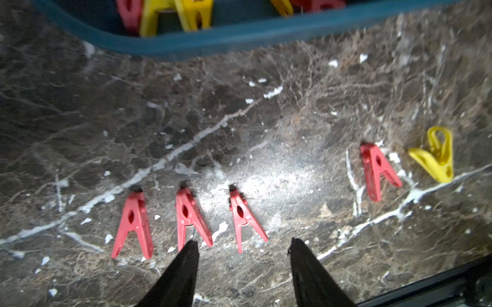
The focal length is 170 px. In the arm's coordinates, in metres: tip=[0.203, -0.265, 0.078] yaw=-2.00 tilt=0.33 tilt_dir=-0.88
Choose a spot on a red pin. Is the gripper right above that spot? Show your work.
Red pin: at (243, 216)
Going straight down, the gripper lands at: (232, 200)
Error right in the image ≈ 0.009 m
Error up in the image ≈ -0.016 m
Image right, in the arm's axes = (cos(yaw), sin(yaw)) = (cos(-2.00), sin(-2.00)) = (-0.416, -0.909)
Image up, in the arm's axes = (-sin(yaw), cos(yaw)) = (0.909, -0.416)
Move = error right · image right + error up · image up = 0.009 · (-0.416, -0.909) + (-0.016) · (0.909, -0.416) = (-0.018, -0.002) m
Target = tip + move = (0.203, -0.265) + (-0.018, -0.002) = (0.185, -0.267) m
Length of the move = √((-0.018)² + (-0.002)²) = 0.018 m
Lined up (within 0.02 m)? 0.018 < 0.02, so yes
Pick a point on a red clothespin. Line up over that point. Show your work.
Red clothespin: at (134, 222)
Going straight down, the gripper lands at: (232, 200)
Error right in the image ≈ -0.080 m
Error up in the image ≈ -0.012 m
Image right, in the arm's axes = (cos(yaw), sin(yaw)) = (cos(-2.00), sin(-2.00)) = (-0.416, -0.909)
Image up, in the arm's axes = (-sin(yaw), cos(yaw)) = (0.909, -0.416)
Move = error right · image right + error up · image up = -0.080 · (-0.416, -0.909) + (-0.012) · (0.909, -0.416) = (0.022, 0.078) m
Target = tip + move = (0.203, -0.265) + (0.022, 0.078) = (0.225, -0.187) m
Length of the move = √(0.022² + 0.078²) = 0.081 m
Already lined up (within 0.02 m)? 0.081 ≥ 0.02, so no
